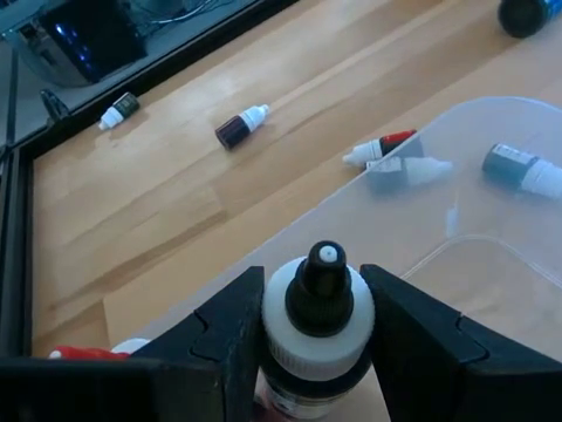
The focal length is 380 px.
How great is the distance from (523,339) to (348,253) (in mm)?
93

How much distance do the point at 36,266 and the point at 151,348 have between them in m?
0.307

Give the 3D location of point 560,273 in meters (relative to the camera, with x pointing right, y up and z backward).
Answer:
(0.133, -0.030, -0.185)

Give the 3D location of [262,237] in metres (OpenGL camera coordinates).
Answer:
(-0.012, -0.018, -0.252)

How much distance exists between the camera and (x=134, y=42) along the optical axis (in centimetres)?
284.3

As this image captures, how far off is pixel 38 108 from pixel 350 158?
3.184m

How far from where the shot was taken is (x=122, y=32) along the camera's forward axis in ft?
9.126

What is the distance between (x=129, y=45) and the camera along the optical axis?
2.838 meters

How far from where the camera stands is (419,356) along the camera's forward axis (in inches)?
2.72

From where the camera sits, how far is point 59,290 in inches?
11.05

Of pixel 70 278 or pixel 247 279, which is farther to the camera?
pixel 70 278

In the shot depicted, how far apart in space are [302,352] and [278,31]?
0.400 m

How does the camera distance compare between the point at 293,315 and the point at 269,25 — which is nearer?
the point at 293,315

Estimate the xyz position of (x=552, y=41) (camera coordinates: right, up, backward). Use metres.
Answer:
(0.193, 0.121, -0.277)

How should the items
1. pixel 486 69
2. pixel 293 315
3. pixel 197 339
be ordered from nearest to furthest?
pixel 197 339 → pixel 293 315 → pixel 486 69

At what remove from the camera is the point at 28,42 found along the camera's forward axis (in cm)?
278.0

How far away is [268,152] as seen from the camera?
0.300 meters

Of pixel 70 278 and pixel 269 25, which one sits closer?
pixel 70 278

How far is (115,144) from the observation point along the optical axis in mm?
379

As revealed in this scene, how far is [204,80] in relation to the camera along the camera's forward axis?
0.402 metres

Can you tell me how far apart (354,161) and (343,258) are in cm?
18.1

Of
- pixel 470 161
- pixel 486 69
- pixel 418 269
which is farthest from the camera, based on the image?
pixel 486 69

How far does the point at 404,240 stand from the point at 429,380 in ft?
0.526
